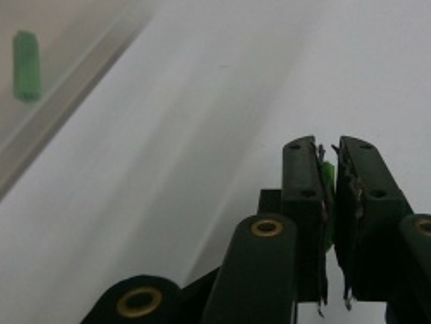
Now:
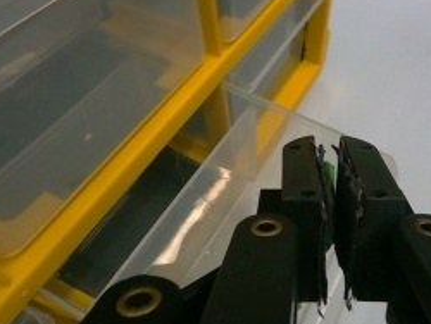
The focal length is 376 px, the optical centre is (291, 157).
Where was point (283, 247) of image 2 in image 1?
on the gripper
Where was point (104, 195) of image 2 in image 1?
out of view
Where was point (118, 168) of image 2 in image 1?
out of view
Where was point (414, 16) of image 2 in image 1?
out of view
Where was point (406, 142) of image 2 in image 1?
out of view
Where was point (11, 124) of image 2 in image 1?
out of view
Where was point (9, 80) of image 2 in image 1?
out of view
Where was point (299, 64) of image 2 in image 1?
out of view
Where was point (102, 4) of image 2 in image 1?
out of view
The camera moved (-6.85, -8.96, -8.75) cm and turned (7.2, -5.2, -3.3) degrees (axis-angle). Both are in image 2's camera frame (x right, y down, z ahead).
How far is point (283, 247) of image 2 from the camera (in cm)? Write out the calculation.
Same point in image 1: it moves with the camera, so can't triangulate
Depth ≈ 6.8 cm
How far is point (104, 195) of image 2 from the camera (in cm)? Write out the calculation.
Same point in image 1: out of view, so can't triangulate
Depth ≈ 13.7 cm
